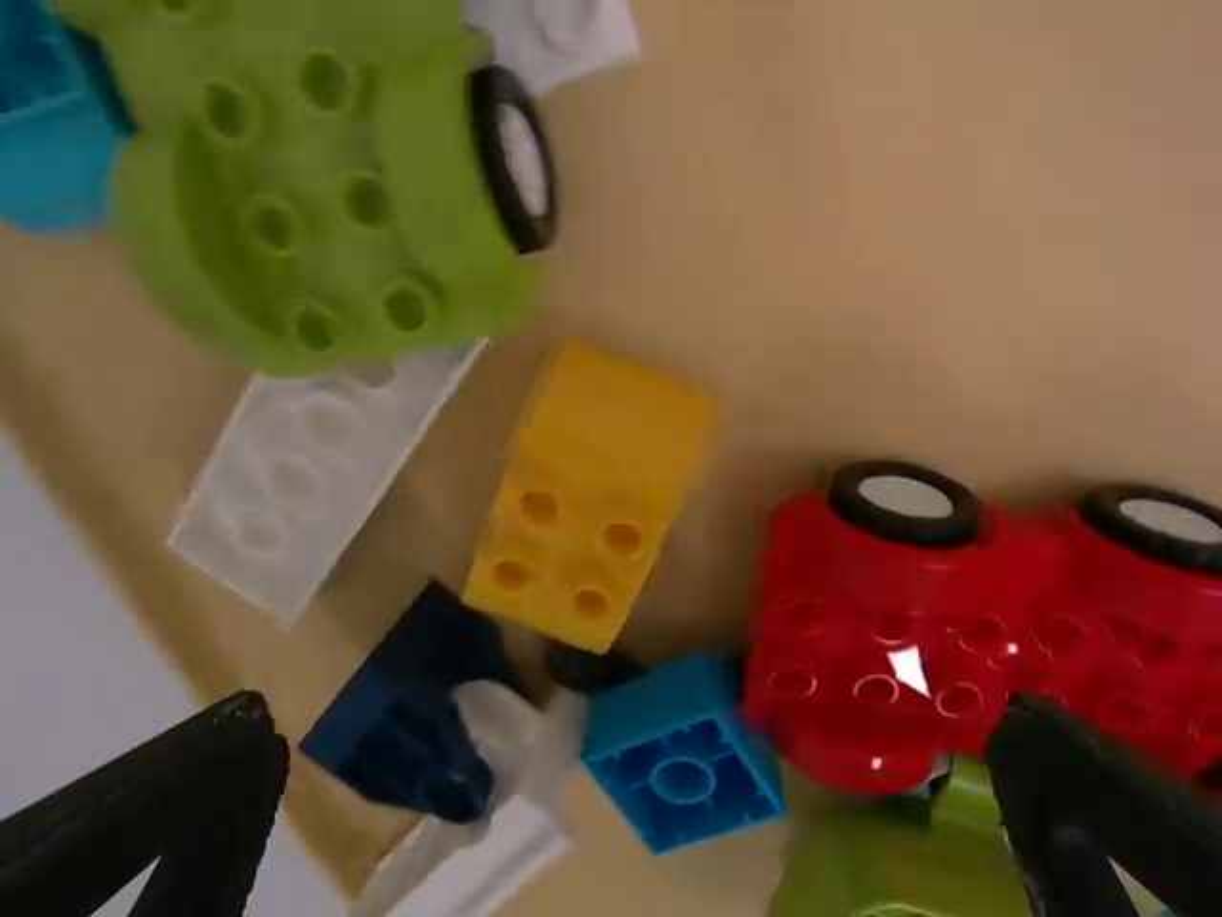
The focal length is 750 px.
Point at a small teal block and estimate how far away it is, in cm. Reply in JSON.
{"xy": [682, 755], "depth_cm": 14.9}
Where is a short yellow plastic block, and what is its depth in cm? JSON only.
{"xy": [596, 480], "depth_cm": 13.5}
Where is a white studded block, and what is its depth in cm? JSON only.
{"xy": [316, 469], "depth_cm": 15.0}
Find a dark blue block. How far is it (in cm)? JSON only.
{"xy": [411, 709], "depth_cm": 14.8}
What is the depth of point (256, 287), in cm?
11.7
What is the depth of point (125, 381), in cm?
16.0
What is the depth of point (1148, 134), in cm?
12.1
